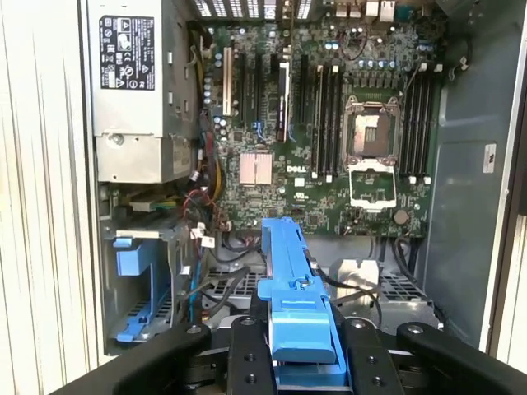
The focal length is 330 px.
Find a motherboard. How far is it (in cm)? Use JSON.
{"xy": [321, 107], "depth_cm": 44.9}
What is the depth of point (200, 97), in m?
0.450
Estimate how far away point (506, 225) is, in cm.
32.0
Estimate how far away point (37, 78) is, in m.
0.474
